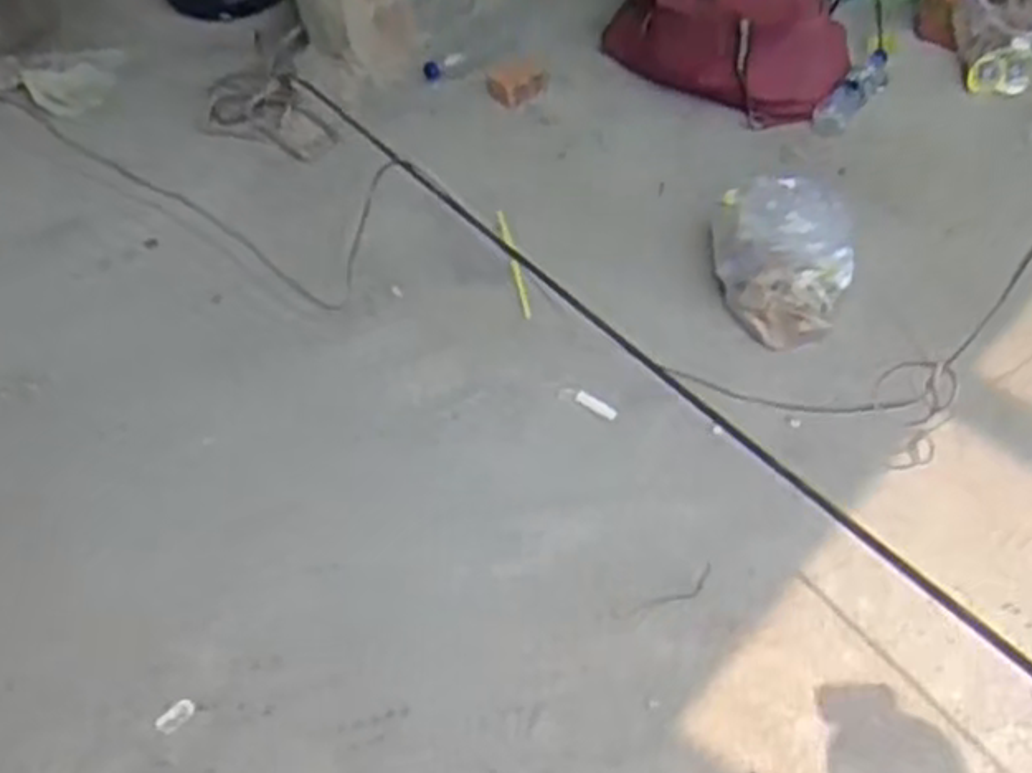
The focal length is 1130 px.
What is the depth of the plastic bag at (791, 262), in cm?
183.2
